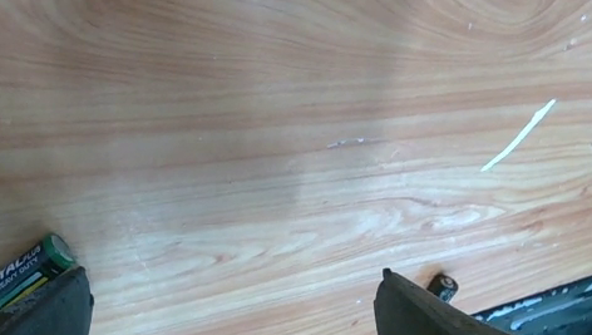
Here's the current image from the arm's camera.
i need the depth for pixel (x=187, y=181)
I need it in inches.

Pixel (x=187, y=181) lies at roughly 5.6 in from the camera.

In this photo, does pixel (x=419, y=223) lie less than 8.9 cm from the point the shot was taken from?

no

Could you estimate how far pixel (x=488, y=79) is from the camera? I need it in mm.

Pixel (x=488, y=79) sits 180 mm from the camera.

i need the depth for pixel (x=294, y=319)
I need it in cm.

Looking through the camera, pixel (x=294, y=319) is about 20.7 cm away.

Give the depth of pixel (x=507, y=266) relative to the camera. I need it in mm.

The estimated depth of pixel (x=507, y=266) from the camera is 269 mm.

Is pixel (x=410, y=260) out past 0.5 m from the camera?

no

